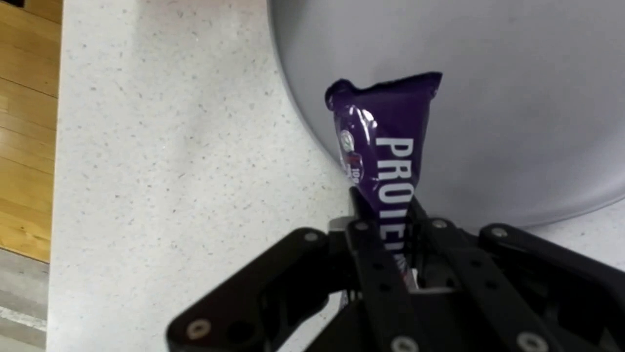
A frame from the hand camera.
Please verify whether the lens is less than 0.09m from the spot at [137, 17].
No
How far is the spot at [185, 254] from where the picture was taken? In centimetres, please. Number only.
27.9
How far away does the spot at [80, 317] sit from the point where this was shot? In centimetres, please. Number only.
31.6
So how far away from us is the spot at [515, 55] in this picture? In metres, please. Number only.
0.201
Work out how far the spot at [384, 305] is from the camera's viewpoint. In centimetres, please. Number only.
8.1
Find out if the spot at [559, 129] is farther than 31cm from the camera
No
